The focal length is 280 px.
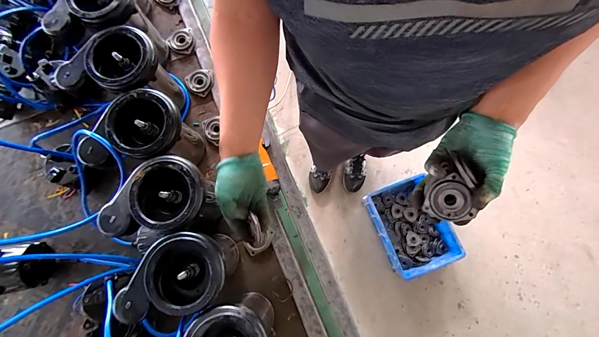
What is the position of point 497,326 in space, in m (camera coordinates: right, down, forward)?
(0.889, 0.708, 1.258)

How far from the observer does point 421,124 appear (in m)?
0.452

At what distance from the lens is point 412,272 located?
1.218 m

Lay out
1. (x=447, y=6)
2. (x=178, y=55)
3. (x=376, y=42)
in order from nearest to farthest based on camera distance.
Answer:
(x=447, y=6), (x=376, y=42), (x=178, y=55)

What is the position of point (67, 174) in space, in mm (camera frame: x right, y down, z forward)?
(-465, 12, 562)

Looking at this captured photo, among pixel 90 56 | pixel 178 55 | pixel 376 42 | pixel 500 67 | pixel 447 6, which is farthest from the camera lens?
pixel 178 55

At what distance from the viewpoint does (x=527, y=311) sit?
1.251 metres

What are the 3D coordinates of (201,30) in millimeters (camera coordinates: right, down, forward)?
(-243, -342, 691)

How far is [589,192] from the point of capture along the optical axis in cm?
135.3

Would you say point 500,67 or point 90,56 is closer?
point 500,67

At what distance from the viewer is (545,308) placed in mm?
1250

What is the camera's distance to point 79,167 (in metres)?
0.554

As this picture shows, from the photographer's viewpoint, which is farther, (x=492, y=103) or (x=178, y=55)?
(x=178, y=55)

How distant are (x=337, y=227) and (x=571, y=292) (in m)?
1.076

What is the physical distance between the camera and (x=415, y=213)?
4.272ft

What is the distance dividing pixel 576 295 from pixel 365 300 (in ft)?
3.095

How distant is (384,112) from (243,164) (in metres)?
0.239

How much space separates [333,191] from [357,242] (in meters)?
0.269

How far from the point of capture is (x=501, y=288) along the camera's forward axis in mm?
1286

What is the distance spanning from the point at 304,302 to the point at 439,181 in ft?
1.171

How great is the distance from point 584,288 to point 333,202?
3.840ft

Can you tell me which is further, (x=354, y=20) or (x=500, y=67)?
(x=500, y=67)

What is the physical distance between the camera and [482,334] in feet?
4.110
